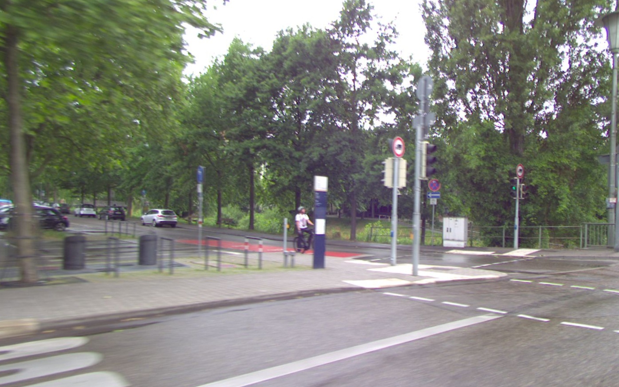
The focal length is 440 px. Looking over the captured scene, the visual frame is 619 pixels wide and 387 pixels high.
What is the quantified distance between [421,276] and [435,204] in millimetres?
12901

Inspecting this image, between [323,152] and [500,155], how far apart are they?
10.1 metres

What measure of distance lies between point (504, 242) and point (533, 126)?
5.27m

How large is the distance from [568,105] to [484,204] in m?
5.47

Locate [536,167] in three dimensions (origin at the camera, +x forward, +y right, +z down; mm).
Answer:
(18333, 9791, -1072)

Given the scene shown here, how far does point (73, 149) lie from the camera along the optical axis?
94.2 ft

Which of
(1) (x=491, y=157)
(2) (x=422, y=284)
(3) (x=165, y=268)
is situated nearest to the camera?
(2) (x=422, y=284)

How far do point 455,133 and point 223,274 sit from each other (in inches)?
636

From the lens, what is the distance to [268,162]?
88.0 feet

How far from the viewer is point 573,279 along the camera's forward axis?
995 cm

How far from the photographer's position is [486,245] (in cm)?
1998

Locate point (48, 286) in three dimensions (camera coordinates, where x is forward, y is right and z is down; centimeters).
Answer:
(843, -472, 163)

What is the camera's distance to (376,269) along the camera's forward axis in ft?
38.4

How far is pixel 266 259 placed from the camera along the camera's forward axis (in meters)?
15.0

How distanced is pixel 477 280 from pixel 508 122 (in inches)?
373

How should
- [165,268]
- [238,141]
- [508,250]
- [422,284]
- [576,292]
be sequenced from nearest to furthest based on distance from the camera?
[576,292] → [422,284] → [165,268] → [508,250] → [238,141]

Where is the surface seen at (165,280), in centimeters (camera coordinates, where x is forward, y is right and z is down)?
(943, -297, 176)

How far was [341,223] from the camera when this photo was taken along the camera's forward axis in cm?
7261

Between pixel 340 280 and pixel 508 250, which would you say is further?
pixel 508 250

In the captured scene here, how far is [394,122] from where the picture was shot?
2665 centimetres

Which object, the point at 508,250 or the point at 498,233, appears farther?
the point at 498,233

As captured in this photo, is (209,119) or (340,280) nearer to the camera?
(340,280)

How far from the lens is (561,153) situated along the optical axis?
1771cm
